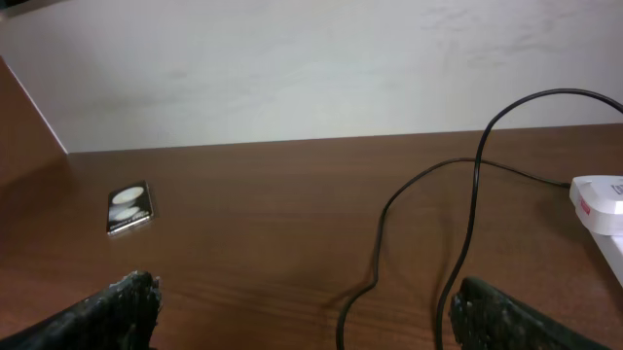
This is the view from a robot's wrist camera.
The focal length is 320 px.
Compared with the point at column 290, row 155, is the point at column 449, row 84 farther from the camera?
No
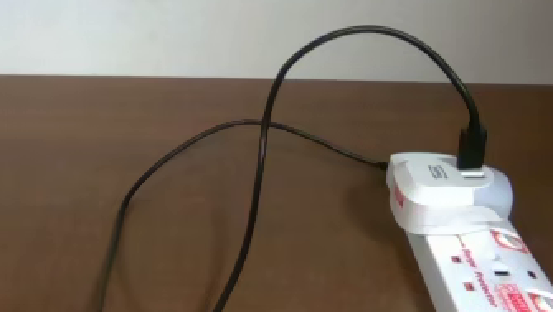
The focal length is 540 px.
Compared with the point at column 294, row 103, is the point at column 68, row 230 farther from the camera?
No
